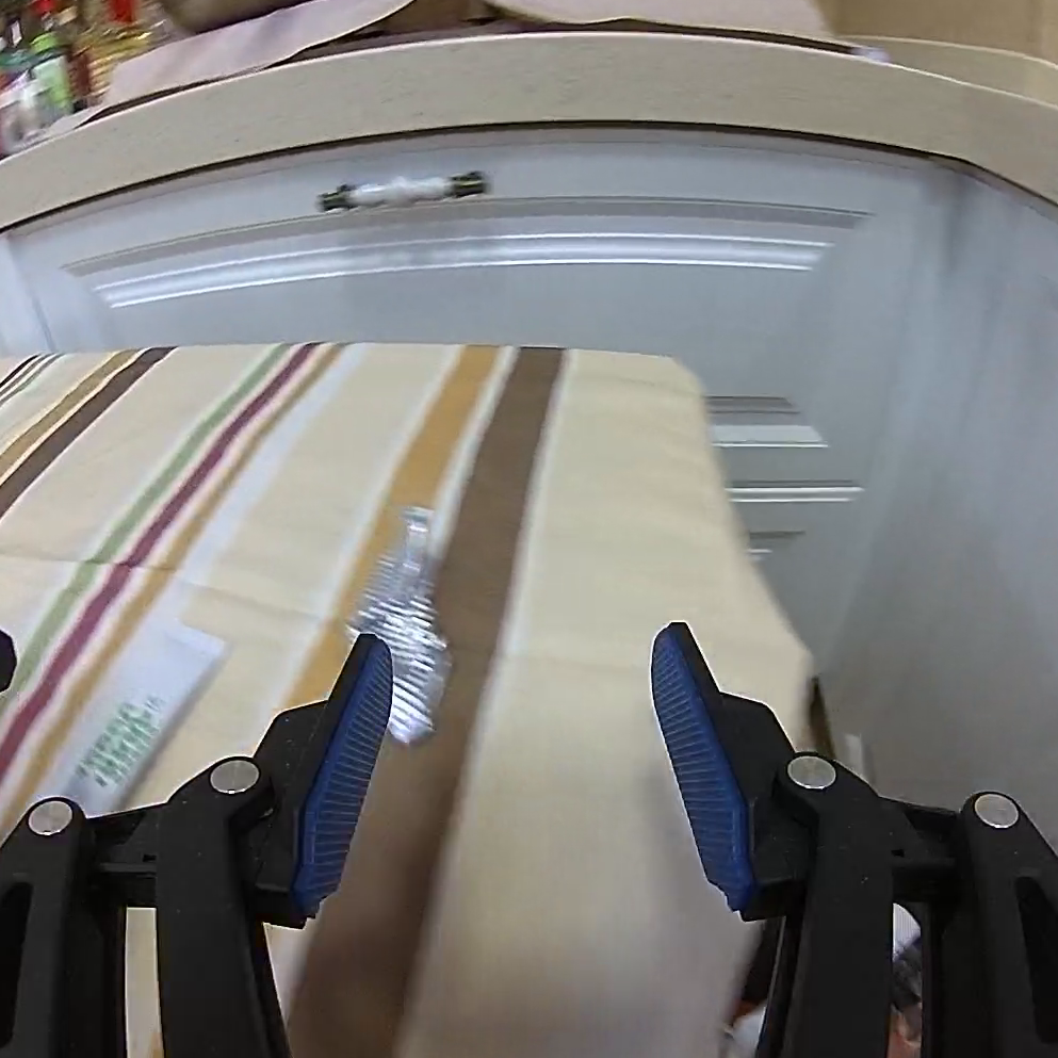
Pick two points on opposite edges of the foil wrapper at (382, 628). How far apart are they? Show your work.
Real span ~ 2.8 cm
Opposite edges: (351, 632), (436, 622)
Span in pixels = sqrt((436 - 351)**2 + (632 - 622)**2) = 86 px
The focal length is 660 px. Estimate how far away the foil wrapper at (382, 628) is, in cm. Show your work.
Depth = focal length * real span / span in pixels = 660 * 2.8 / 86 = 21.5 cm
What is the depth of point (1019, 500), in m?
0.356
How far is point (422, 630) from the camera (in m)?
0.199
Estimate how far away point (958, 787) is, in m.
0.396
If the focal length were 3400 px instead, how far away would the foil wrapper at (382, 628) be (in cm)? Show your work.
Depth = focal length * real span / span in pixels = 3400 * 2.8 / 86 = 110.7 cm
